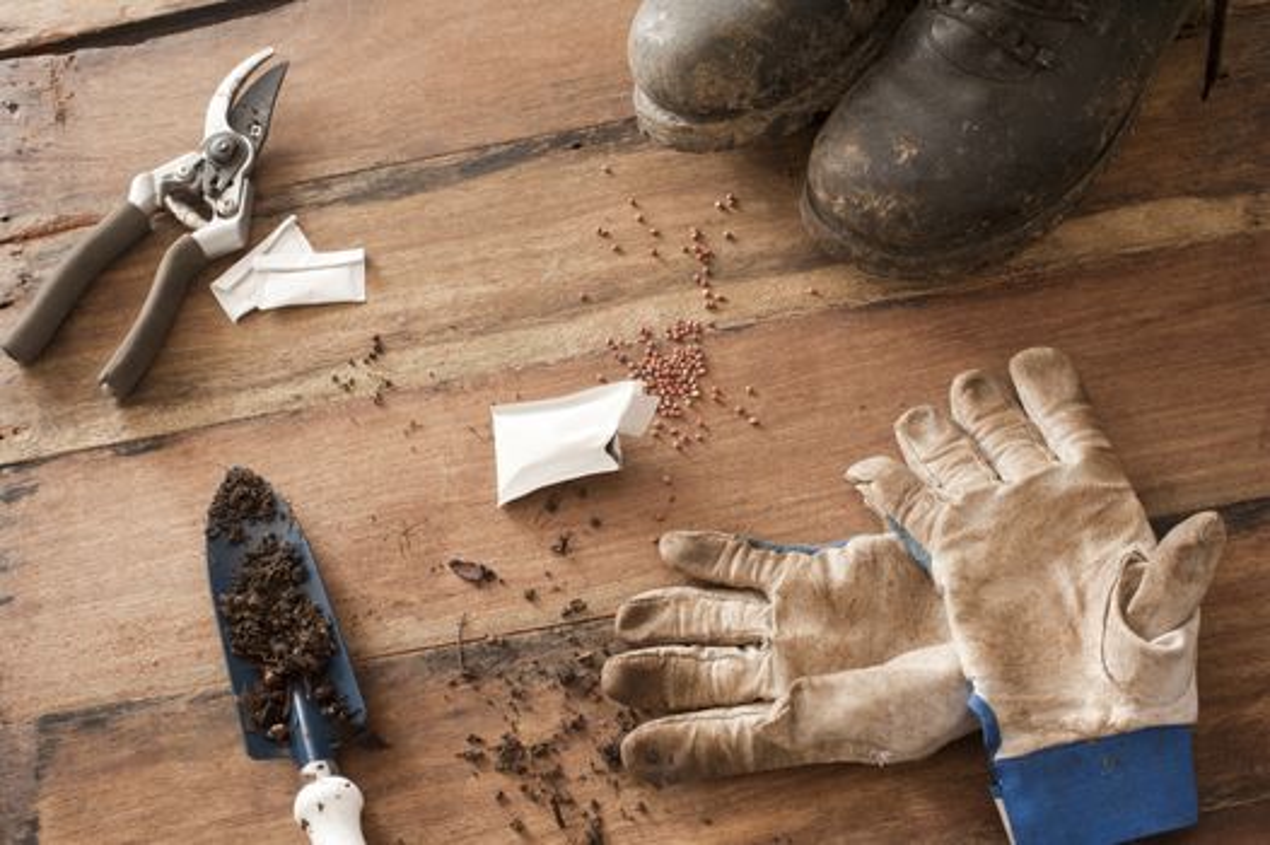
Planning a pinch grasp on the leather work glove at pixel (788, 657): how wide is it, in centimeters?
10.7 cm.
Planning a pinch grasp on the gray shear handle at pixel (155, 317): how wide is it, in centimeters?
1.9 cm.
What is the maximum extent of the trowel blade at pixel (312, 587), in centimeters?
15.3 cm.
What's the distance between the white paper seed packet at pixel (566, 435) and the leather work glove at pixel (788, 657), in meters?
0.176 m.
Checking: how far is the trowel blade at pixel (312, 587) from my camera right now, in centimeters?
111.5 cm.
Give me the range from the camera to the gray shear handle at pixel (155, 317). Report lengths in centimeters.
118.8 cm.
